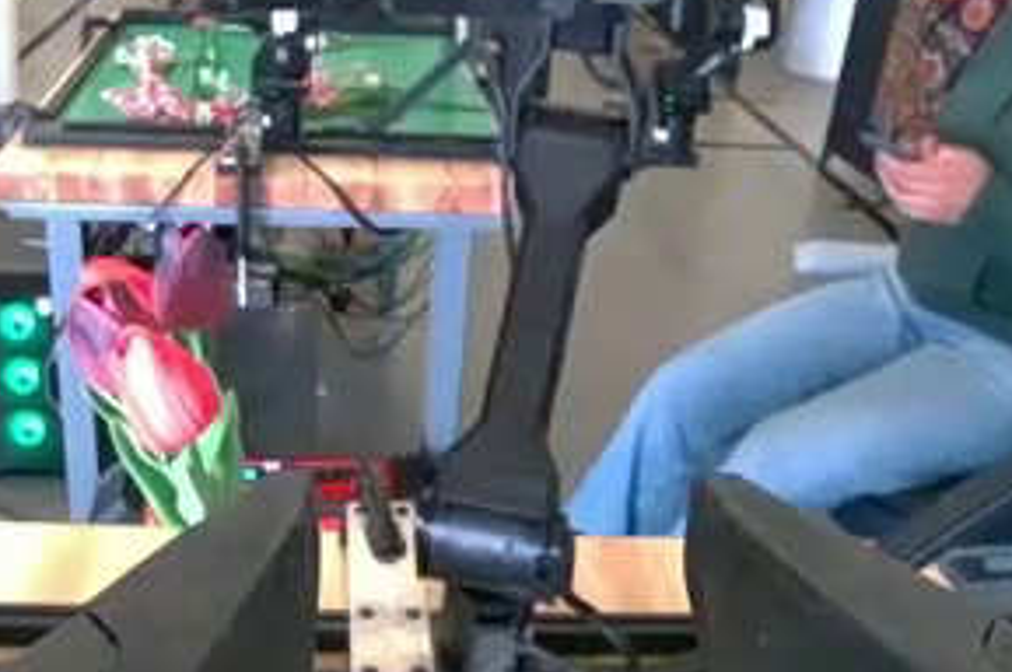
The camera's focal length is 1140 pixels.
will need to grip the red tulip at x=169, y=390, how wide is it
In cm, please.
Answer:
I'd say 4 cm.
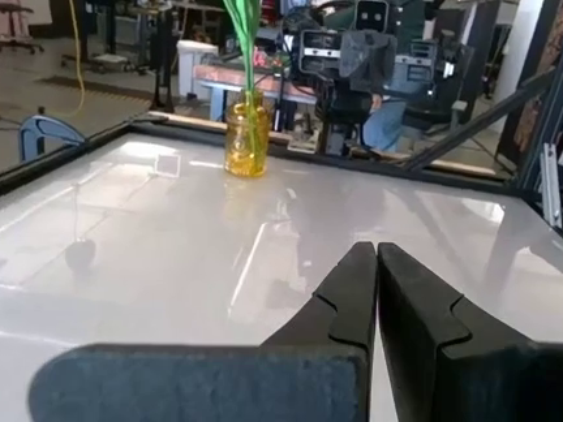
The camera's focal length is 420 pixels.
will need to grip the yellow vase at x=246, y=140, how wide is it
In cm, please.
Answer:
I'd say 6 cm.
